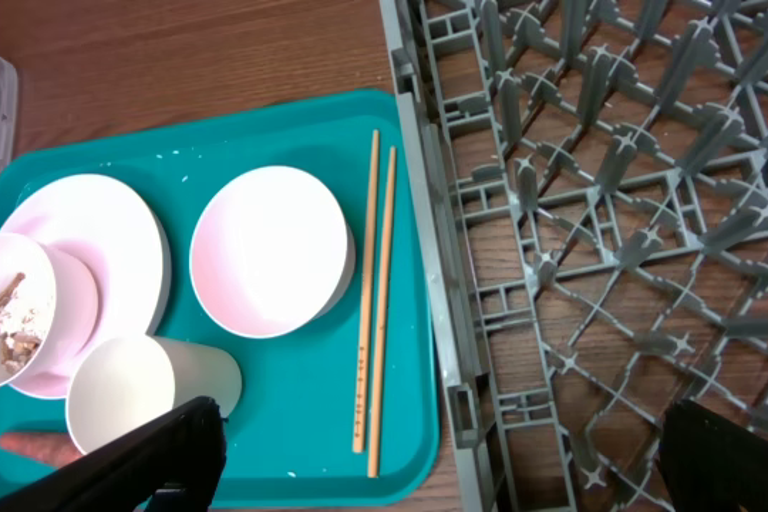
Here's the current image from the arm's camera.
What is the fingertip distance to the pale round plate near (86, 215)? 44.7 centimetres.
Tell me how to nudge the arm so it's aiming right at the dish rack near (652, 140). Right 13.4 centimetres / up 1.5 centimetres.
The bowl near (272, 251), left or right of the fingertips, and how much? Left 13.2 centimetres.
How far does the hand need to go straight ahead to be even with the dish rack near (652, 140)? 22.9 centimetres.
Ignoring left-right and up-down, how far ahead of the fingers along the gripper's pointing direction is the bowl near (272, 251)? 25.3 centimetres.
